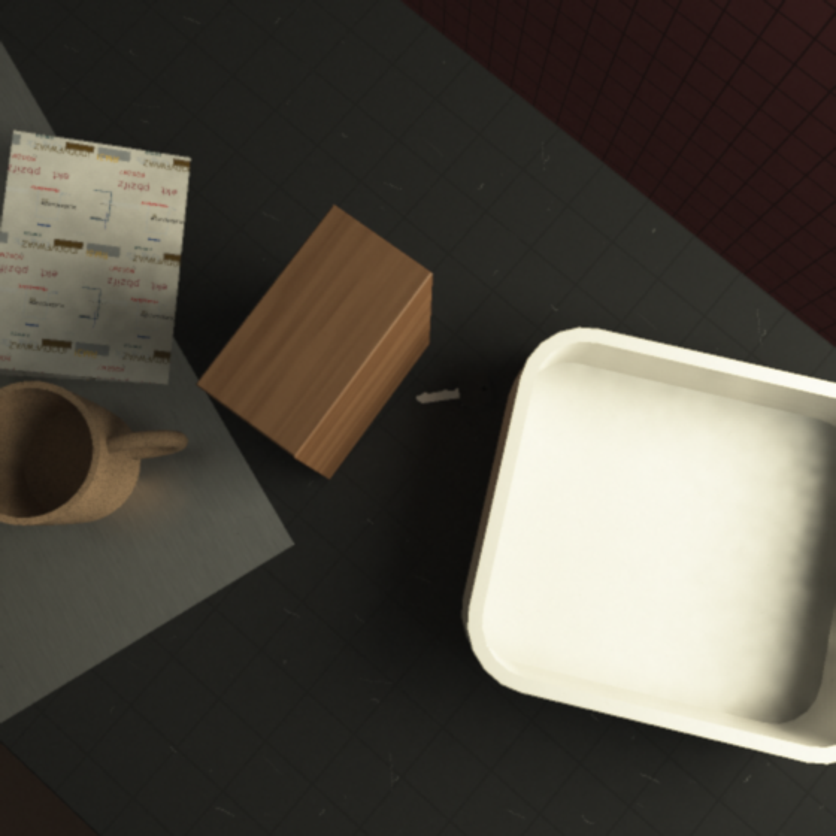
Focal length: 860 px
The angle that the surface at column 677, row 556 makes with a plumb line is 90°.
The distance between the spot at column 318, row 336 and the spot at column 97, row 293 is 22.5 cm.
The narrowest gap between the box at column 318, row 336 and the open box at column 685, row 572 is 6.1 cm.
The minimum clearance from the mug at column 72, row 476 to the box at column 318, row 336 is 3.6 cm.
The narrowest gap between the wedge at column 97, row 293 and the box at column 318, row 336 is 6.5 cm.
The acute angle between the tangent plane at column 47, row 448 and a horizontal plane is 0°.
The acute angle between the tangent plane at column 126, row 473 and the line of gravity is 2°.
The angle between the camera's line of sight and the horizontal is 82°.
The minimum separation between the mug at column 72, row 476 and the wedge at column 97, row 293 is 1.6 cm.
